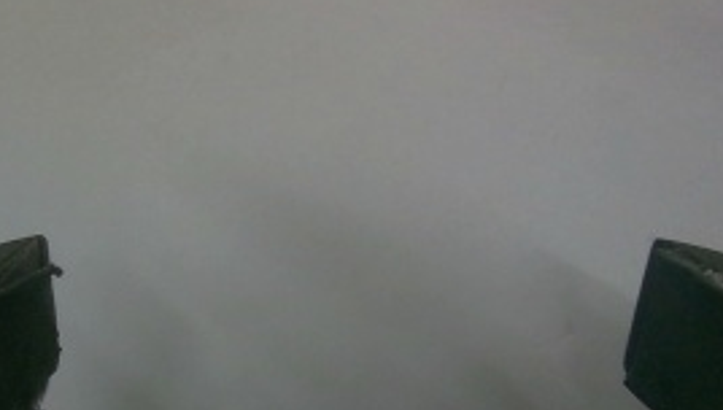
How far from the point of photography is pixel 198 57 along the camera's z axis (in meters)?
0.173

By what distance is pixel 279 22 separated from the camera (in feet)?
0.601

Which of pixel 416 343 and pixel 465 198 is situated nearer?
pixel 416 343

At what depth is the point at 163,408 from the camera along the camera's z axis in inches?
4.43

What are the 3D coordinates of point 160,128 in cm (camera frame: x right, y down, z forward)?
(-5.5, -2.1, 15.7)

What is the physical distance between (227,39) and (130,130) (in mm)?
44

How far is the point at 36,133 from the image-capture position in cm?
15.5

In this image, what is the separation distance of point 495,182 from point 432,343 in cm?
4.5

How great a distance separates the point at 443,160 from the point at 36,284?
102 millimetres

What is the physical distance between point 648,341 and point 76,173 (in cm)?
13.3

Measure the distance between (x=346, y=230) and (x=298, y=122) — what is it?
0.037 m

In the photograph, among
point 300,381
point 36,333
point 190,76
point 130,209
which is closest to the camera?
point 36,333

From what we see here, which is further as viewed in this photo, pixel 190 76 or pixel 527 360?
pixel 190 76

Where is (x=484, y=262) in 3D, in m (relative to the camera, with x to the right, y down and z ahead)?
(0.027, 0.013, 0.134)

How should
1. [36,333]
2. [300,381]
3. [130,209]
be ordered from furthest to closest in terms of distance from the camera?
[130,209] → [300,381] → [36,333]

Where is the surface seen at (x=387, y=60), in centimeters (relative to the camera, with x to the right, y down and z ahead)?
(0.7, -4.1, 17.3)

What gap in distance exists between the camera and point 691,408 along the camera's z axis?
83 mm

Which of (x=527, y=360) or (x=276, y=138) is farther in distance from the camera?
(x=276, y=138)

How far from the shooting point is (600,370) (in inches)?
4.74

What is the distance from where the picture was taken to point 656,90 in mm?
166

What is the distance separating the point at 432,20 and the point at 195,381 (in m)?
0.126

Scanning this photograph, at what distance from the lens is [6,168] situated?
0.148 metres

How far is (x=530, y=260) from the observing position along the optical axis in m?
0.135
